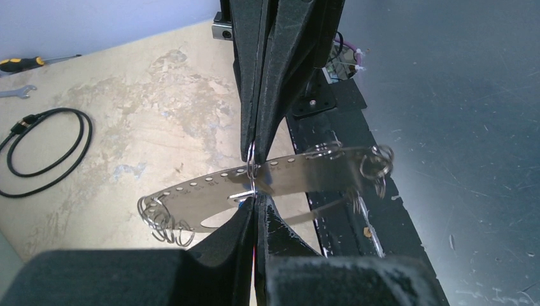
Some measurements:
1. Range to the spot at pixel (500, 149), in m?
0.349 metres
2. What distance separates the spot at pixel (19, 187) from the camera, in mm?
454 millimetres
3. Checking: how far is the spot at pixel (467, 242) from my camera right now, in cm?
30.2 centimetres
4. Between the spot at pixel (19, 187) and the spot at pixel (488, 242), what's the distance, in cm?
68.3 centimetres
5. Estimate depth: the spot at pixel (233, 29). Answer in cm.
13.7 centimetres
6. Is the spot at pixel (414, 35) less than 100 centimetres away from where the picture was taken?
yes
